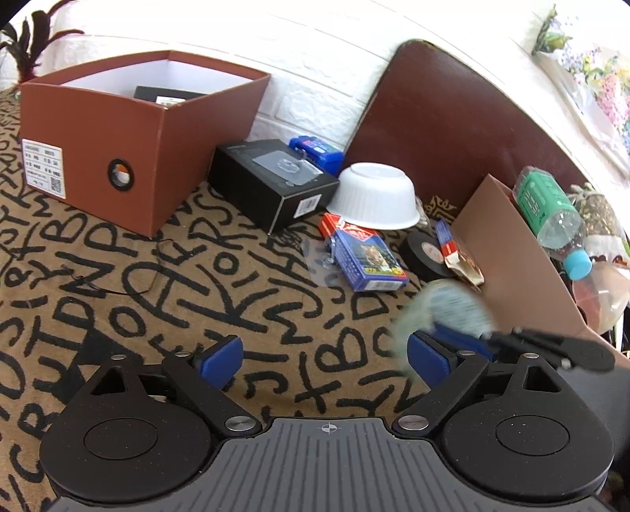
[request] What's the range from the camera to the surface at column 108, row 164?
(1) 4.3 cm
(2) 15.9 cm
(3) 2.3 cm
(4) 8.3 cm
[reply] 2
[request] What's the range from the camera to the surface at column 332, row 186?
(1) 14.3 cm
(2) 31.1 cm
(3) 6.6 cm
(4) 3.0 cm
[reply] 2
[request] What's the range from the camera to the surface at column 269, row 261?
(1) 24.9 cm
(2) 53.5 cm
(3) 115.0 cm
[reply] 1
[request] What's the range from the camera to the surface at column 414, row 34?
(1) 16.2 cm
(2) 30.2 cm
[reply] 2
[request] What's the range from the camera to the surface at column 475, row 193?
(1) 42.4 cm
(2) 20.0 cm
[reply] 1
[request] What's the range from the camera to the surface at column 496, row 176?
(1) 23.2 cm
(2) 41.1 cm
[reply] 2
